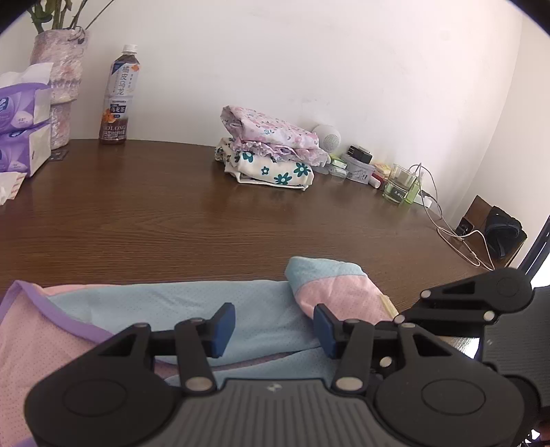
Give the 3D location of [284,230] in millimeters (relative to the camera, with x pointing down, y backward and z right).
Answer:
(-24, -342, 13)

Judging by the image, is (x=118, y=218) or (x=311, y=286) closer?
(x=311, y=286)

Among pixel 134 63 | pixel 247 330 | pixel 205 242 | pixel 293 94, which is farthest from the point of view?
pixel 293 94

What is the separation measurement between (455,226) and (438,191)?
17.49 inches

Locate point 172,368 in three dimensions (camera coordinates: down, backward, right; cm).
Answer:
(7.4, -13.7, -6.4)

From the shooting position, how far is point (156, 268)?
0.21 meters

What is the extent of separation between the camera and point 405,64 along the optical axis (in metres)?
0.61

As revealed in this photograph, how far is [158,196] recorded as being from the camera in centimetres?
31.1

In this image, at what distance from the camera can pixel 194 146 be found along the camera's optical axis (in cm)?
52.7

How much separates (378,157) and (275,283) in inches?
31.35

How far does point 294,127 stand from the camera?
1.566 ft

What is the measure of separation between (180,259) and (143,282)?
47mm

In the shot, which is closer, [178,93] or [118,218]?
[118,218]

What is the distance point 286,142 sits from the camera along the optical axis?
1.402ft

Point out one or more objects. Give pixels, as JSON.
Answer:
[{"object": "pink-and-light-blue mesh garment", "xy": [193, 306]}]

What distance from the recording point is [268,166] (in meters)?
0.43

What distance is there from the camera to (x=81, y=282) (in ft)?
0.54

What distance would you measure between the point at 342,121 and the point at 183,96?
46.1 cm
